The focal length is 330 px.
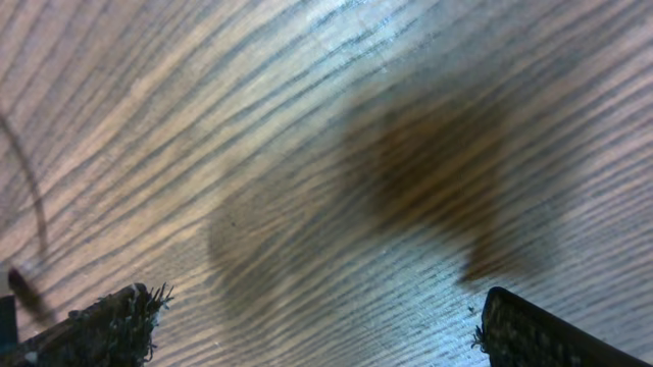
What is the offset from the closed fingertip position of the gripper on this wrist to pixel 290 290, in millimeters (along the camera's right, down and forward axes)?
(-12, 6, 31)

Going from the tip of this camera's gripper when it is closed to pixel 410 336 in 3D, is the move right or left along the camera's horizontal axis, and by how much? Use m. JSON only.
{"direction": "right", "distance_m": 0.032}

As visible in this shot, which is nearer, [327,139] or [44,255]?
[327,139]

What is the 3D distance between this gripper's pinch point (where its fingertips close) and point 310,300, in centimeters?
3.2

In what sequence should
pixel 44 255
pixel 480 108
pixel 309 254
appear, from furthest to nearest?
pixel 44 255 → pixel 309 254 → pixel 480 108

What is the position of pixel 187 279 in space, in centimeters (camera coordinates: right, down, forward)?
(-5.6, 4.0, 13.5)

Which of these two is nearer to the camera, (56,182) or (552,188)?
(552,188)

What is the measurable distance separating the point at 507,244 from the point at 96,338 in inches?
4.47

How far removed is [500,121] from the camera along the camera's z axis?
96 mm

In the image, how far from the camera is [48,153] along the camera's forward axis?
0.134 metres

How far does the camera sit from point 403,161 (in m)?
0.104

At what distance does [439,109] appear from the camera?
0.098m

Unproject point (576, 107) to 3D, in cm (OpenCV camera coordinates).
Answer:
(7.0, -2.0, 9.1)

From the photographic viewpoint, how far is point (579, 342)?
0.063m

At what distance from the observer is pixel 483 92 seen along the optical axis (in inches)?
3.73

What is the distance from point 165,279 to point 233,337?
3.7cm

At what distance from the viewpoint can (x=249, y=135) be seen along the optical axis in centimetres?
11.3

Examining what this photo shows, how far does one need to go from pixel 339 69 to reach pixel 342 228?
0.052 m

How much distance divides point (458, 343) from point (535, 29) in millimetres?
102

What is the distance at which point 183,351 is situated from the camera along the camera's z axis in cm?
14.6

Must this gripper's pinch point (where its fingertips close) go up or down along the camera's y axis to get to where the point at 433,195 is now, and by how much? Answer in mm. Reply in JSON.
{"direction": "up", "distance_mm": 31}

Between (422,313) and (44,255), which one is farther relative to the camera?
(44,255)

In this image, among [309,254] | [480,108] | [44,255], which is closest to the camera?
[480,108]

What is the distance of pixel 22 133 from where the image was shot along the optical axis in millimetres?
135

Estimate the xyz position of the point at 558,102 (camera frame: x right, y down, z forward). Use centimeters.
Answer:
(6.5, -2.2, 9.1)

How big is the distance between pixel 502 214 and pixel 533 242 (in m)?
0.013

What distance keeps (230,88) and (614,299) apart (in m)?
0.139
